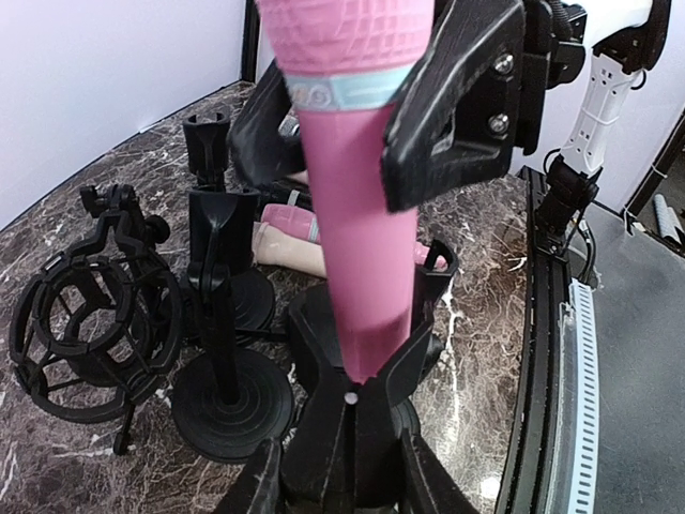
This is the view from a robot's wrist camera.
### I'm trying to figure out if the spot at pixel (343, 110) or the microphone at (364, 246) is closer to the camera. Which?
The spot at pixel (343, 110) is closest.

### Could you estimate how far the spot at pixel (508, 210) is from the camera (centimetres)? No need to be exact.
Looks like 60 centimetres.

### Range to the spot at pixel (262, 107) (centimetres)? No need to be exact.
Roughly 9 centimetres from the viewpoint.

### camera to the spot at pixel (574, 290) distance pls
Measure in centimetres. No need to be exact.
Its depth is about 48 centimetres.

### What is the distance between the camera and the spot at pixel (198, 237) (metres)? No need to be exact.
That's 0.18 metres.

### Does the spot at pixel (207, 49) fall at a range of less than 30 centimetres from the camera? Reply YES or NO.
NO

